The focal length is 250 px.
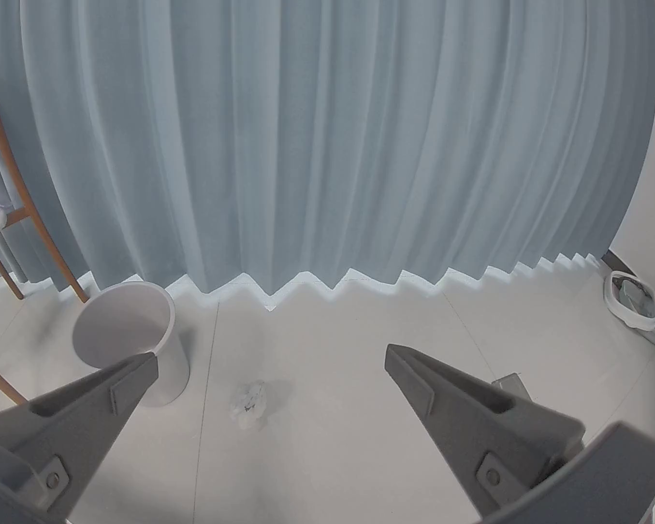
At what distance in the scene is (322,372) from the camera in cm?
60.6

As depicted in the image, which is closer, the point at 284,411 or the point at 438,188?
the point at 284,411

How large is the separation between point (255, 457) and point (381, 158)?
28.57 inches

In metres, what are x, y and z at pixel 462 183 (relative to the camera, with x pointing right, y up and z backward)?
(0.390, 0.209, -0.662)

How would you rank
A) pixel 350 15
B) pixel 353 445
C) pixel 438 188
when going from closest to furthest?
pixel 350 15 < pixel 353 445 < pixel 438 188

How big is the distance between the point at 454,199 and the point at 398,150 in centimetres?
24.1

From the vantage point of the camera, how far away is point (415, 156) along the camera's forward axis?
1.955 ft

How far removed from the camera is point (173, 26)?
280mm

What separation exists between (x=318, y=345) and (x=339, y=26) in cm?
74.7

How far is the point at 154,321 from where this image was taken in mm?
530

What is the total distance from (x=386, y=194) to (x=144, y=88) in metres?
0.666

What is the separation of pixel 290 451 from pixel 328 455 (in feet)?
0.258

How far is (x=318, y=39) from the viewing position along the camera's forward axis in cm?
38.6

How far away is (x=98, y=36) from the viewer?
239 mm

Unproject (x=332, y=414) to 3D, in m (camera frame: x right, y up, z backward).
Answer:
(0.022, -0.342, -0.531)

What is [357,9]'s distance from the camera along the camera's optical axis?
13.99 inches

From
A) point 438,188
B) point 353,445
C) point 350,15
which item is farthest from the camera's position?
point 438,188

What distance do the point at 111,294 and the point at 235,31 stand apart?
0.642m

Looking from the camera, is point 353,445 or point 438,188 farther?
point 438,188

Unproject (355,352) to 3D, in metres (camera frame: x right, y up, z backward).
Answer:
(0.078, -0.237, -0.657)

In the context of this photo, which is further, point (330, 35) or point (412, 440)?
point (412, 440)

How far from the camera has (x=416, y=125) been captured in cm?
54.2

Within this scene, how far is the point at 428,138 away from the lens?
565mm
